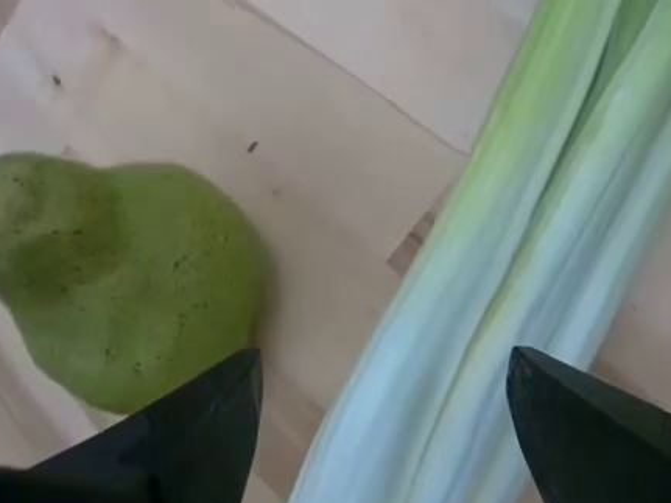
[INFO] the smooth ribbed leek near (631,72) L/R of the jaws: right
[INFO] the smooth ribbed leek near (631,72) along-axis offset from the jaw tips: 0.031 meters
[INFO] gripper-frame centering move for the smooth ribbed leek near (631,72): right: 0.058 meters and up: 0.060 meters
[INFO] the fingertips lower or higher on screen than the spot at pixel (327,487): higher
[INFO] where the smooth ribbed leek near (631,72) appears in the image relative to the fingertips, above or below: above
